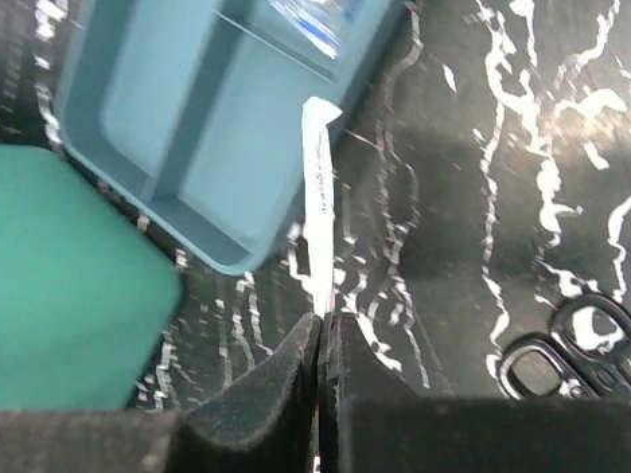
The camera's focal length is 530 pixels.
[request] Which would the camera see as farther away: pixel column 236, row 54 or pixel column 234, row 468?
(A) pixel column 234, row 468
(B) pixel column 236, row 54
[reply] (B)
[request] Given pixel column 96, row 341 and pixel column 73, row 131, return the one farther from the camera.
(A) pixel column 96, row 341
(B) pixel column 73, row 131
[reply] (B)
[request] What is the depth value of pixel column 162, row 82?
(A) 17.1 cm
(B) 30.6 cm
(C) 9.5 cm
[reply] (B)
[request] From where the camera sits, does pixel column 263, row 164 lie nearer than pixel column 599, row 280?
(A) No
(B) Yes
[reply] (A)
